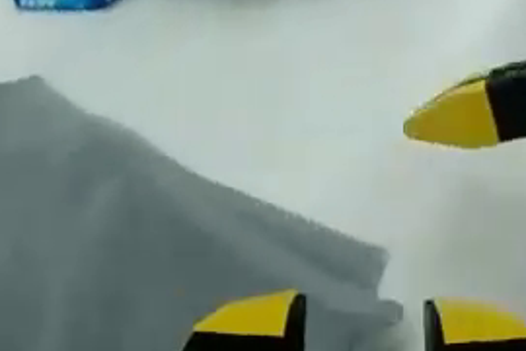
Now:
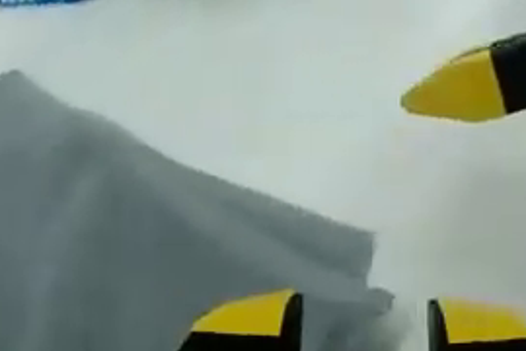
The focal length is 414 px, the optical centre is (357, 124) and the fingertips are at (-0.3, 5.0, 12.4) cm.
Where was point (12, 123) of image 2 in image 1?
[30, 127]
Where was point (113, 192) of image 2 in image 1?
[132, 199]
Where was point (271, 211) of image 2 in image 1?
[285, 224]
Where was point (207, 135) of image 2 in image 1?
[224, 148]
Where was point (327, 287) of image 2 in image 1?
[339, 298]
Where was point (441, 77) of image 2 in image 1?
[440, 104]
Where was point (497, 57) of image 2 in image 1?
[492, 88]
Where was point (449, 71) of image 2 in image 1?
[447, 99]
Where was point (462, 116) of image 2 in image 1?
[459, 142]
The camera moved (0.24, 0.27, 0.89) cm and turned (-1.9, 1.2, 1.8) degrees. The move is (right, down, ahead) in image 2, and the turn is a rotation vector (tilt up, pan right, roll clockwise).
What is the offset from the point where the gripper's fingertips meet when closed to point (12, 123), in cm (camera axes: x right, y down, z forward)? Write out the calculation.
In image 1: (30, 127)
Lens distortion: too large to triangulate
Depth ≈ 21.0 cm
Right of the camera ≈ -23.6 cm
Down from the camera ≈ -0.1 cm
From the fingertips = (right, down, depth) - fingertips = (-23.6, -0.1, 21.0) - (-0.3, 5.0, 12.4) = (-23.3, -5.1, 8.6) cm
Is that point where the fingertips would close? no
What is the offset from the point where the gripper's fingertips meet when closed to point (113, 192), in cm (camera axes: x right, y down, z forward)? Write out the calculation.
In image 1: (132, 199)
Lens distortion: too large to triangulate
Depth ≈ 18.7 cm
Right of the camera ≈ -12.7 cm
Down from the camera ≈ 3.5 cm
From the fingertips = (right, down, depth) - fingertips = (-12.7, 3.5, 18.7) - (-0.3, 5.0, 12.4) = (-12.4, -1.5, 6.3) cm
Is that point where the fingertips would close? no
